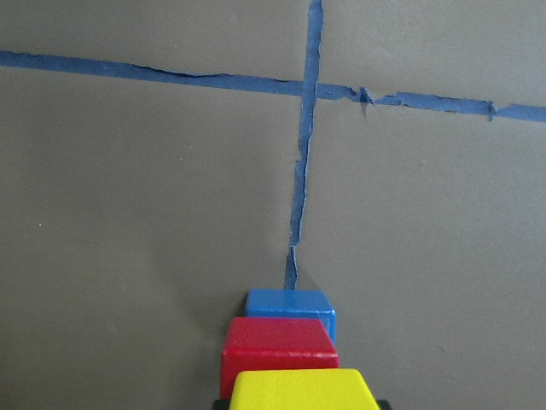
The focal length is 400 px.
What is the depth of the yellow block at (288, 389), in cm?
14.6
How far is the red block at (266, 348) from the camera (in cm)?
19.4
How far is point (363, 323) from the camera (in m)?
0.267
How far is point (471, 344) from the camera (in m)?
0.270
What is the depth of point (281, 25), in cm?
26.0
